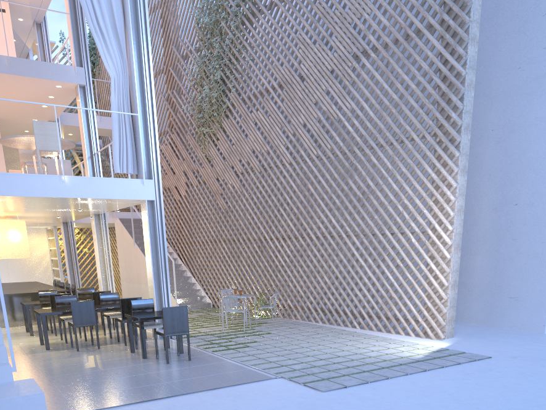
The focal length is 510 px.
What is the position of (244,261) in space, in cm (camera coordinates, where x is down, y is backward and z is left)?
(69, -666, 37)

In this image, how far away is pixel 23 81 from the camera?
629 cm

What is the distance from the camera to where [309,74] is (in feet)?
19.2

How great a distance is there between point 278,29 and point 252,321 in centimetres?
297

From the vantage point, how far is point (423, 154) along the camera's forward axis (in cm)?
607

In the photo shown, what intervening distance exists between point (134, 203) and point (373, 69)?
2.43 metres

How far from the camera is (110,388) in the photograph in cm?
293

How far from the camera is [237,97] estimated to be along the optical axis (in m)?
6.80

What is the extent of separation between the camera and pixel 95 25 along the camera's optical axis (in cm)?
480

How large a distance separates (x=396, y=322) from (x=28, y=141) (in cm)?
360

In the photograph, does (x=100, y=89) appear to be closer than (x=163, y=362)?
No

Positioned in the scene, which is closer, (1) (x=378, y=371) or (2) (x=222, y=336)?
(1) (x=378, y=371)

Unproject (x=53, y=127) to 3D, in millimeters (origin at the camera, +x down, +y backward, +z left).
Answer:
(-560, -4561, 1752)

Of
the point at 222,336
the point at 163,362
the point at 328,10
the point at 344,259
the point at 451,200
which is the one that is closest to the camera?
the point at 163,362

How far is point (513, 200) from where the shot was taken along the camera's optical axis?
5079mm

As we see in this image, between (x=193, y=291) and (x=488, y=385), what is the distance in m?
5.10

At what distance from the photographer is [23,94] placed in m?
6.75

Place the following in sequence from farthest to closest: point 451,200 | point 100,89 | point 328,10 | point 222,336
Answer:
point 100,89 > point 328,10 > point 222,336 > point 451,200

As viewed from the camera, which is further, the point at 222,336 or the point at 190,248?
the point at 190,248

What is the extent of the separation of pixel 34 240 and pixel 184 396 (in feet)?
25.0

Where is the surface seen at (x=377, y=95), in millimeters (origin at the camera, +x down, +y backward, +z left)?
(-891, -5210, -930)

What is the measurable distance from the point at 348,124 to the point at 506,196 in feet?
5.35

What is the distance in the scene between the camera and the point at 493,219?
5.22m
